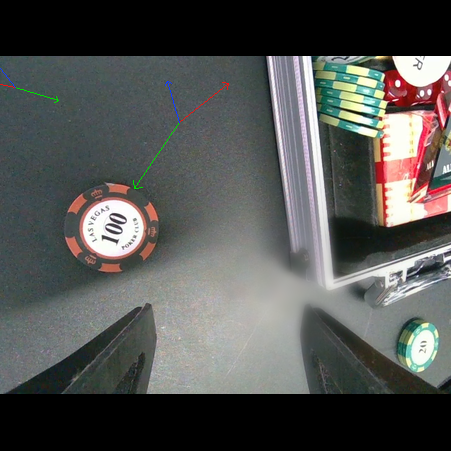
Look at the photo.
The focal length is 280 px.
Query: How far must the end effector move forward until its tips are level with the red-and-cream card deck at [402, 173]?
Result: ~9.0cm.
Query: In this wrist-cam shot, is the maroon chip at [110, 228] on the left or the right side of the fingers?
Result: Left.
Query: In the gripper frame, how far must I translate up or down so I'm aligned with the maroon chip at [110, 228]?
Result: Up by 1.8cm.
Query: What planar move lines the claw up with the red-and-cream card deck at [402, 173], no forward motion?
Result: Right by 10.3cm / up by 3.0cm.
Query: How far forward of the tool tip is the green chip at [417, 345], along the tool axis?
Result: ~8.2cm.
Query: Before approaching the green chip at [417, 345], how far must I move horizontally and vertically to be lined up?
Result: Right by 14.7cm / down by 10.3cm.
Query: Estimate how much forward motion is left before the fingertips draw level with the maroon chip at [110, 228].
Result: ~3.8cm.
